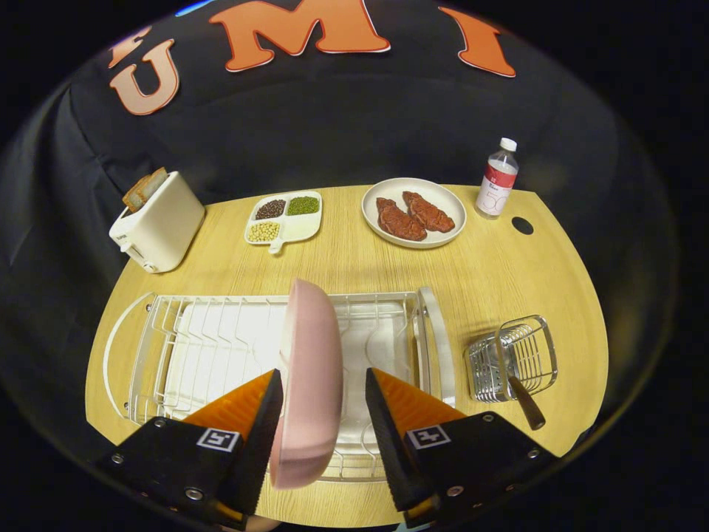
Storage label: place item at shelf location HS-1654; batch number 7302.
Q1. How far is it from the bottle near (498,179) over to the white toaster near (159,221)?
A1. 0.613 m.

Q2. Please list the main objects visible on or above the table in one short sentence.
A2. The view includes a toaster with bread, a divided dish of beans, a plate of meat, a bottle, a dish rack, a pink dish and a wire basket with a handle.

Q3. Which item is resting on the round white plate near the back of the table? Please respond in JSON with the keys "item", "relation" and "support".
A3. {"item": "two pieces of reddish-brown meat", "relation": "on", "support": "round white plate"}

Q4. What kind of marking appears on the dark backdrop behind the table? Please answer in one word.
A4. Letters

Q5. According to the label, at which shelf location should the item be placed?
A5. The item should be placed at shelf location HS-1654.

